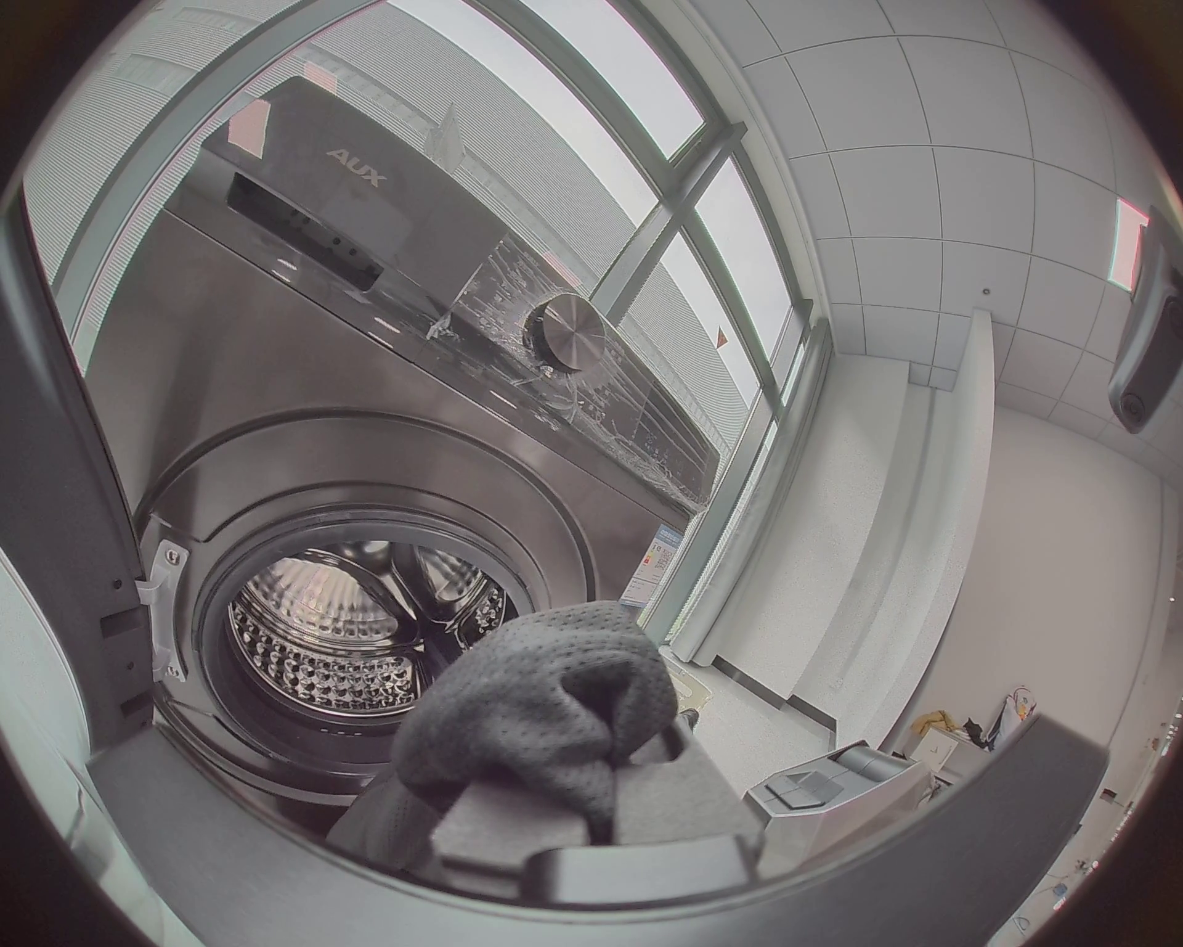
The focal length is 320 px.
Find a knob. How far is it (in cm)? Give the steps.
Position in the image: (564, 327)
Edges: (547, 301), (589, 368)
Span in pixels = √((589 - 547)² + (368 - 301)²) = 79 px
Real span ≈ 5.8 cm
Distance from the camera = focal length · real span / span in pixels = 320 · 5.8 / 79 = 23.5 cm
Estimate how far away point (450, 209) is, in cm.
15.8
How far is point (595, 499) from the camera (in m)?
0.300
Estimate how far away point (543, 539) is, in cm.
28.7
